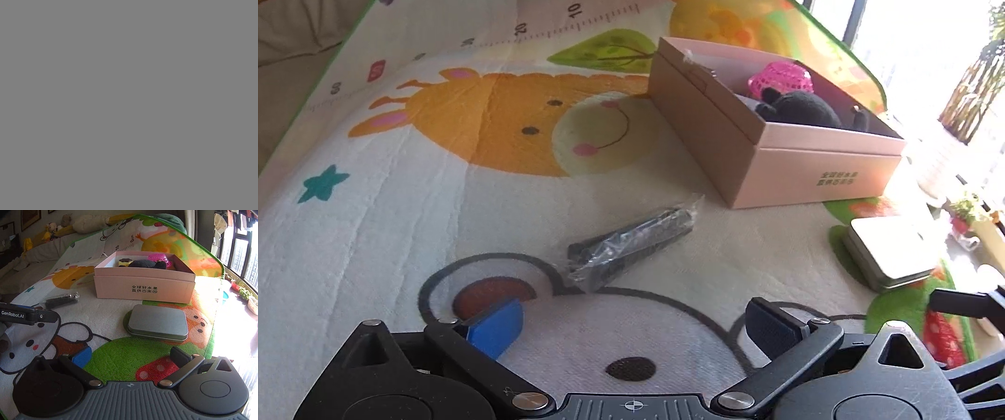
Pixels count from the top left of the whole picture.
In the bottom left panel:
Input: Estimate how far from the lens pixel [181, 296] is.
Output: 22.2 centimeters
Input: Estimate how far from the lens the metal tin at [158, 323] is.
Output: 17.1 centimeters
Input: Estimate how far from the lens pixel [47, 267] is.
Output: 92.2 centimeters
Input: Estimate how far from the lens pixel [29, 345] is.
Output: 15.3 centimeters
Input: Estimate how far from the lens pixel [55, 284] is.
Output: 33.5 centimeters
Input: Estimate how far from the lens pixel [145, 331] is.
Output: 16.2 centimeters
